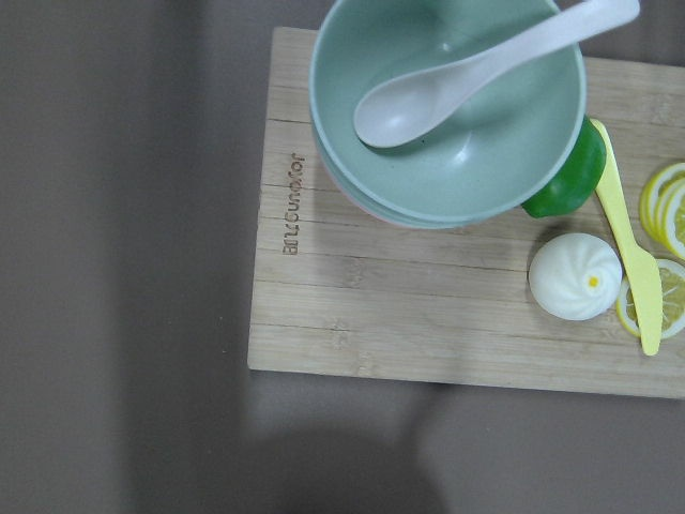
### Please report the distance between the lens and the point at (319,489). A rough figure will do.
It's roughly 372 mm from the lens.

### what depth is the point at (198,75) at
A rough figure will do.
348 mm from the camera.

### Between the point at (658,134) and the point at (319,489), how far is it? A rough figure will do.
Around 357 mm.

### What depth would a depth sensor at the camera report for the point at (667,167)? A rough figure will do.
It's roughly 346 mm from the lens.

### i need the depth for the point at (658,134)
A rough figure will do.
The point at (658,134) sits about 349 mm away.

